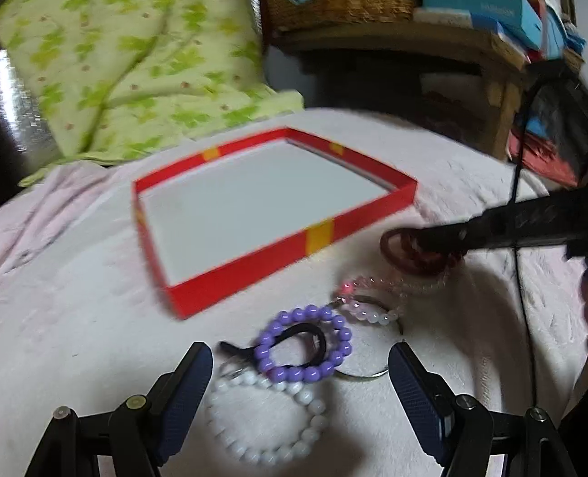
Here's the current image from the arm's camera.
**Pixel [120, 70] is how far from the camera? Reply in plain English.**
Seen from the camera, pixel [120, 70] lies at a depth of 23.5 inches.

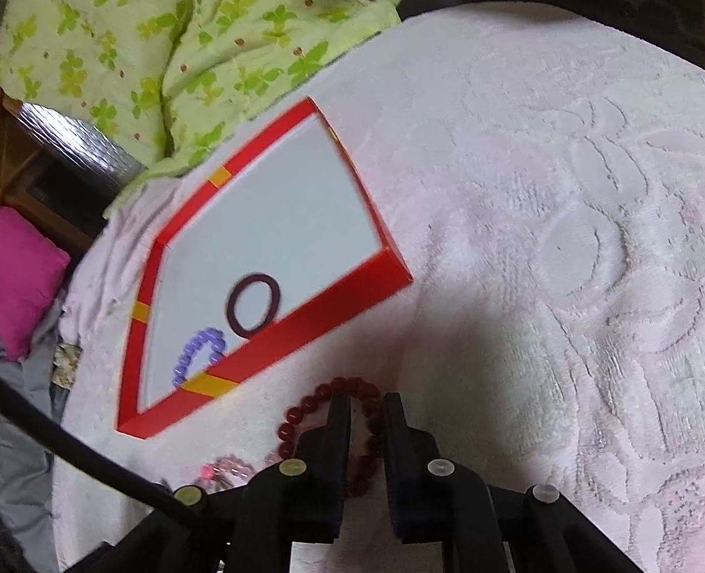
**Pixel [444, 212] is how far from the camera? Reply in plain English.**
Seen from the camera, pixel [444, 212] lies at a depth of 7.4 inches.

